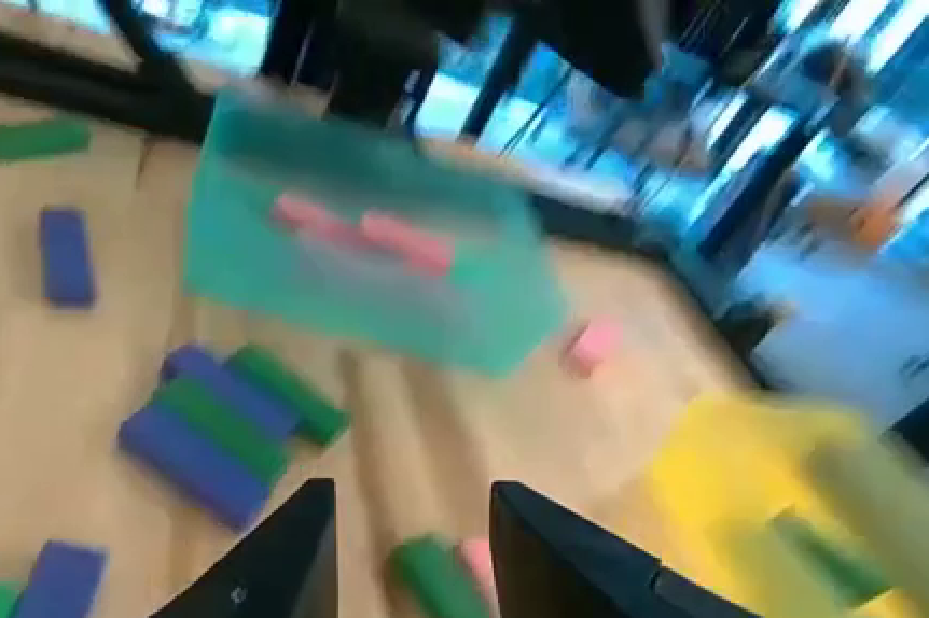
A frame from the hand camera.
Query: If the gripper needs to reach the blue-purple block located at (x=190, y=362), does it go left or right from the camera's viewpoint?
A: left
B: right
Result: A
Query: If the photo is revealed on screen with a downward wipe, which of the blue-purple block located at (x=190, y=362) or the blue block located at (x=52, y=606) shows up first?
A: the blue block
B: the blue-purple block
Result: B
